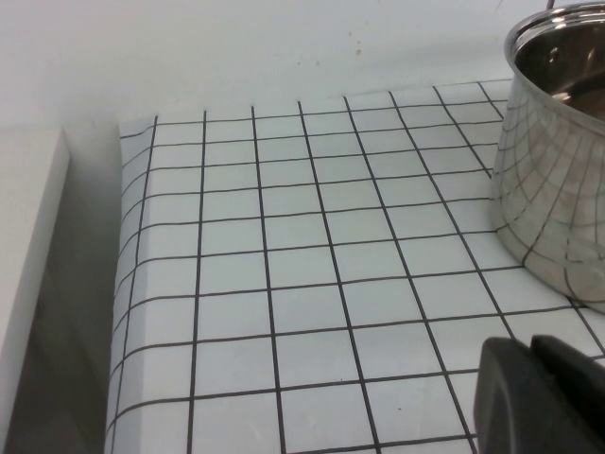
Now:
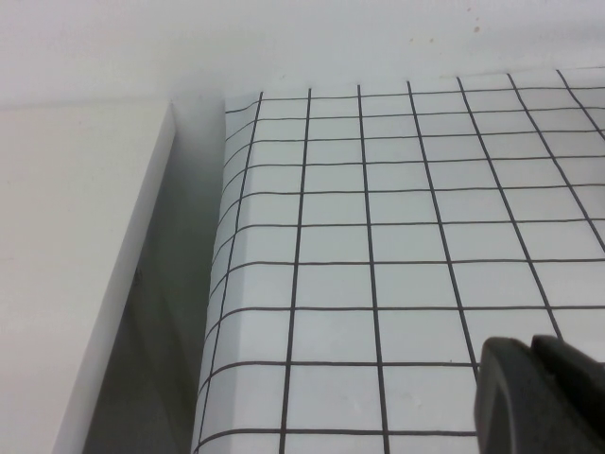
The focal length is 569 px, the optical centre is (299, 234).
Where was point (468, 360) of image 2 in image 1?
[356, 377]
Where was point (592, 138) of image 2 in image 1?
[463, 153]
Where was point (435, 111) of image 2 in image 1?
[325, 131]
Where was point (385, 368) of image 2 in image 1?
[283, 393]
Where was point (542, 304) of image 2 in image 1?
[420, 317]
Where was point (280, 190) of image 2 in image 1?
[179, 220]
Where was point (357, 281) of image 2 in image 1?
[256, 309]
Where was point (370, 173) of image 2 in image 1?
[265, 198]
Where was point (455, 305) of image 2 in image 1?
[345, 324]
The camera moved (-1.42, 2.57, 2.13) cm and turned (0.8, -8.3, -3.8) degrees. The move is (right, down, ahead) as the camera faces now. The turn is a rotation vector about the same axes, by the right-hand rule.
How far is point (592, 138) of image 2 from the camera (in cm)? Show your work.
Match in image 1: (463, 153)
Lens distortion: small
With the camera's turn undone = (463, 153) rotated by (-0.8, 8.3, 3.8) degrees = (562, 171)
Parallax in y = 171 - 138 = 33 px
Pixels from centre = 171 - 234 = -63 px
Depth = (focal length × move down - pixels from centre × move ahead) / parallax = (569 × 2.57 - (-63) × 2.13) / 33 = (1462.33 - (-134.19)) / 33 = 1596.52 / 33 = 48.4 cm
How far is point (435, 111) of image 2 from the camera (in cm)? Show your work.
Match in image 1: (325, 131)
Lens distortion: small
With the camera's turn undone = (325, 131) rotated by (-0.8, 8.3, 3.8) degrees = (415, 142)
Parallax in y = 142 - 111 = 31 px
Pixels from centre = 142 - 234 = -92 px
Depth = (focal length × move down - pixels from centre × move ahead) / parallax = (569 × 2.57 - (-92) × 2.13) / 31 = (1462.33 - (-195.96)) / 31 = 1658.29 / 31 = 53.5 cm
